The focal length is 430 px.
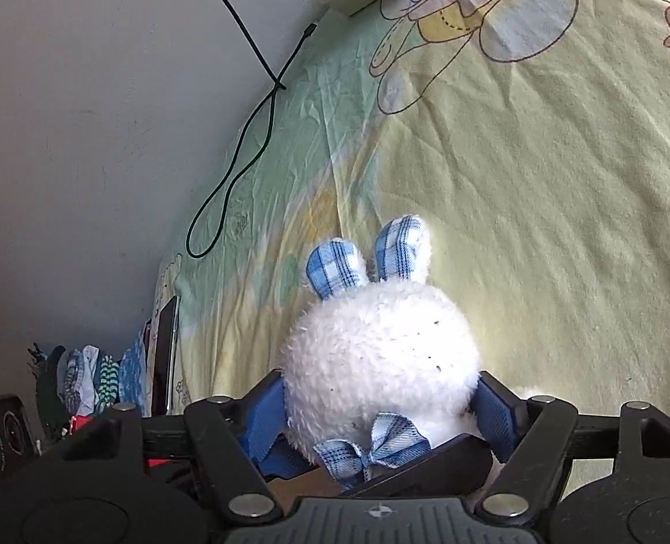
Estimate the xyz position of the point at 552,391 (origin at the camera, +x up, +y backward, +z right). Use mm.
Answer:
(-42, -133, 75)

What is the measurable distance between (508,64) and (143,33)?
0.446 metres

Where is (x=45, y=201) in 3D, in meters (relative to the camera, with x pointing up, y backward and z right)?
(0.120, -0.627, -0.505)

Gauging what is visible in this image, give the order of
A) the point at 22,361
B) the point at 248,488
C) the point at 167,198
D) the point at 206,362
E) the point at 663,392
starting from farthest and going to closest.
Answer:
the point at 22,361
the point at 167,198
the point at 206,362
the point at 663,392
the point at 248,488

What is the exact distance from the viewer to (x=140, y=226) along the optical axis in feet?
2.343

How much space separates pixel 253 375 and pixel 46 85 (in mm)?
491

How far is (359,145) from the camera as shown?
0.288 meters

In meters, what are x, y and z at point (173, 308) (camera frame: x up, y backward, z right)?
(-0.048, -0.552, -0.216)

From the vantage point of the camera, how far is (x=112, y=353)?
1.088 metres

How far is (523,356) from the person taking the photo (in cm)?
14.8

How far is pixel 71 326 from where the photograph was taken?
0.957 m

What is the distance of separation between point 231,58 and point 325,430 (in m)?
0.494

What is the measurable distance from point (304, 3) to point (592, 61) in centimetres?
39.2

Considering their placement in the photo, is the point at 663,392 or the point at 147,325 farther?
the point at 147,325

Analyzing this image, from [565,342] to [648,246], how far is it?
45 millimetres

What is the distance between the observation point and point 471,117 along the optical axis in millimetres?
203

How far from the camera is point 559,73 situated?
0.532 feet

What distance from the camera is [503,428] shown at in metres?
0.100

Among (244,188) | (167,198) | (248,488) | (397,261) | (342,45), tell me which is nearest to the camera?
(248,488)

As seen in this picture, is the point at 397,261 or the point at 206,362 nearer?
the point at 397,261

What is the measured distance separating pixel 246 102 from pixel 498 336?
0.493 m

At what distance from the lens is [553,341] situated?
13.9cm

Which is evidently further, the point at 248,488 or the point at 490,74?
the point at 490,74
